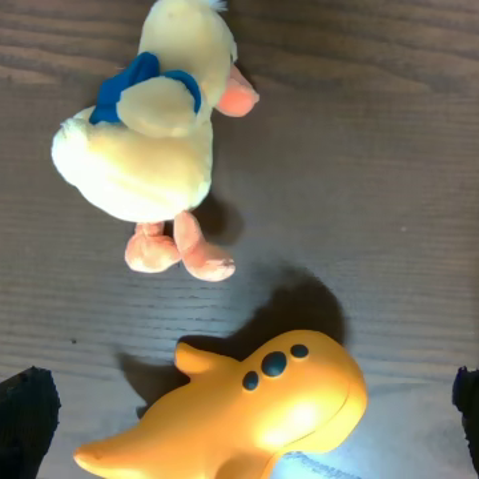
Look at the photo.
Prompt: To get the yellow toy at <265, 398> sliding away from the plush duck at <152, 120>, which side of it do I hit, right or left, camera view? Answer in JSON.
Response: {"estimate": "left"}

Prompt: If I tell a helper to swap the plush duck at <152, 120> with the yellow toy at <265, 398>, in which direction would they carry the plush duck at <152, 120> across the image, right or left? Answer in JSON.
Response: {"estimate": "right"}

